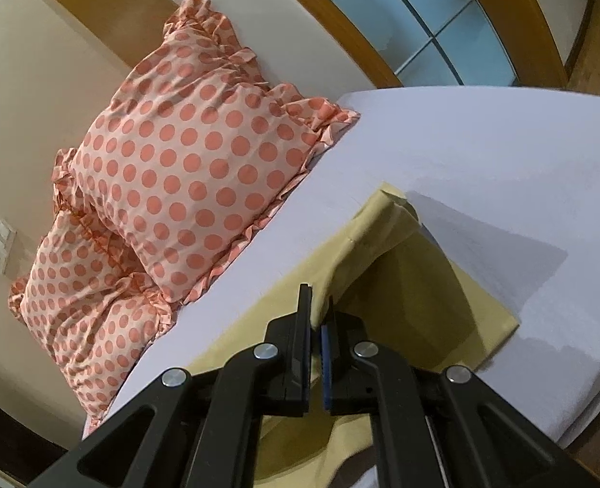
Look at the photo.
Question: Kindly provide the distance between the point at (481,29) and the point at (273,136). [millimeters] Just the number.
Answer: 1351

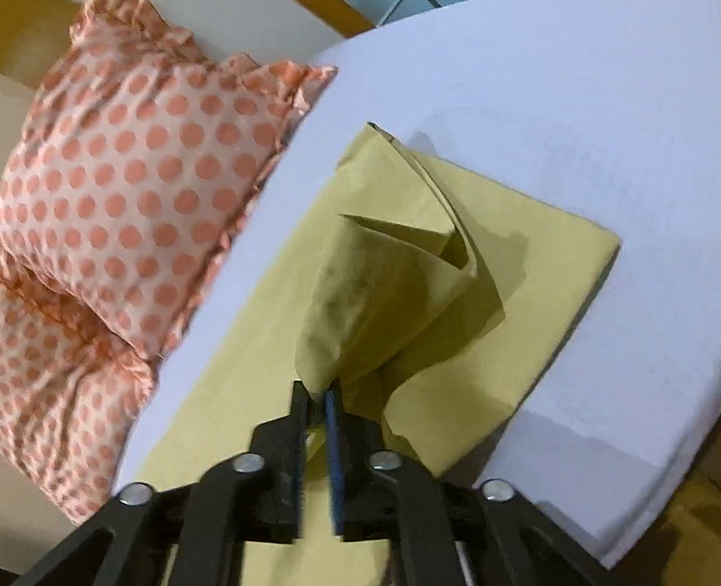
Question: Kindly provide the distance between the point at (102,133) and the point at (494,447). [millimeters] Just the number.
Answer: 432

